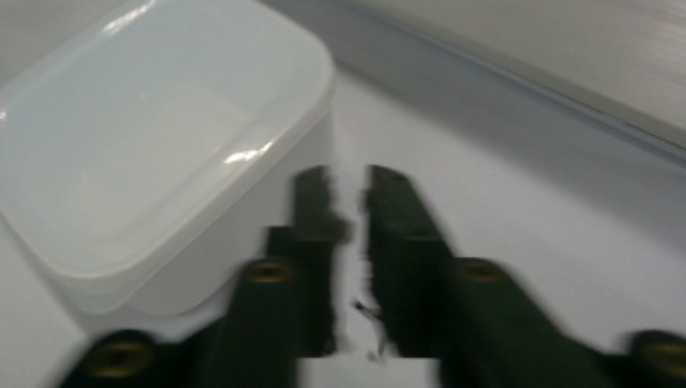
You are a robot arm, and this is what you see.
* **the container at pixel (147, 127) depth from viewpoint (centimeters):** 15.0
* **camera-to-point (576, 194) distance (centimeters):** 19.8
* **point (97, 163) range from camera (centimeters):** 14.5
* **point (343, 332) observed depth (centimeters):** 17.7
* **est. distance the container at pixel (147, 127) to point (97, 163) (centimeters):** 2.1
